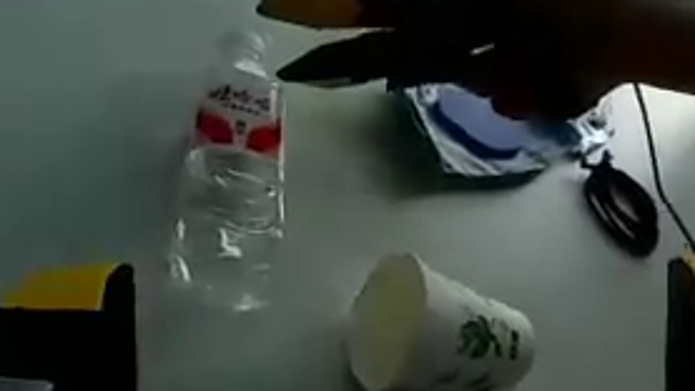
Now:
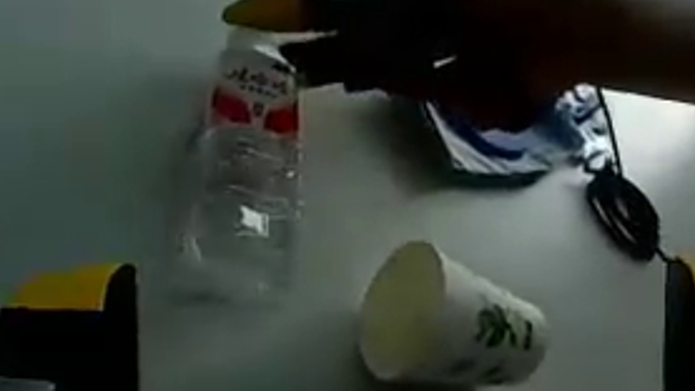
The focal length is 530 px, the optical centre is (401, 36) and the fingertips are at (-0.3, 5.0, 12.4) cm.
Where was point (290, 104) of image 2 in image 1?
[272, 121]
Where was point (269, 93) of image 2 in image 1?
[251, 111]
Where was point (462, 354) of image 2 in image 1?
[446, 367]
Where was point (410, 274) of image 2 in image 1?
[393, 286]
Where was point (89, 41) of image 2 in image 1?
[78, 60]
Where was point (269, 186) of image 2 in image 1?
[249, 207]
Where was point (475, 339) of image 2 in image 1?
[459, 352]
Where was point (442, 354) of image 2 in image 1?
[427, 367]
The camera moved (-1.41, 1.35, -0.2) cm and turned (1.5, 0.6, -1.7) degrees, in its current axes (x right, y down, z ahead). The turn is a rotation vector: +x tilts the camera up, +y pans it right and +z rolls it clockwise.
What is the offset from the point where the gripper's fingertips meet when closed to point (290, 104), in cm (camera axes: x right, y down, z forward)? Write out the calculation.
Match in image 1: (272, 121)
Lens distortion: small
Without the rotation = (272, 121) rotated by (-1.5, -0.6, 1.7) degrees = (263, 132)
Shift in y = 132 - 104 = 28 px
Pixels from centre = 132 - 36 = 96 px
Depth = (focal length * move down - pixels from centre * move ahead) / shift = (530 * 1.35 - 96 * (-0.2)) / 28 = (715.5 - (-19.2)) / 28 = 734.7 / 28 = 26.2 cm
Right of the camera = (x - centre x) * depth / focal length = (290 - 401) * 26.2 / 530 = -5.5 cm
Down from the camera = (y - centre y) * depth / focal length = (104 - 36) * 26.2 / 530 = 3.4 cm
From the fingertips = (right, down, depth) - fingertips = (-5.5, 3.4, 26.2) - (-0.3, 5.0, 12.4) = (-5.2, -1.6, 13.8) cm
Between the fingers? no
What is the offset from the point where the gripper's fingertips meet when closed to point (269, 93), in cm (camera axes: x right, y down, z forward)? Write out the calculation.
Match in image 1: (251, 111)
Lens distortion: small
Without the rotation = (251, 111) rotated by (-1.5, -0.6, 1.7) degrees = (242, 121)
Shift in y = 121 - 93 = 28 px
Pixels from centre = 121 - 36 = 85 px
Depth = (focal length * move down - pixels from centre * move ahead) / shift = (530 * 1.35 - 85 * (-0.2)) / 28 = (715.5 - (-17)) / 28 = 732.5 / 28 = 26.2 cm
Right of the camera ≈ -6.7 cm
Down from the camera ≈ 2.9 cm
From the fingertips = (right, down, depth) - fingertips = (-6.7, 2.9, 26.2) - (-0.3, 5.0, 12.4) = (-6.4, -2.1, 13.8) cm
Between the fingers? no
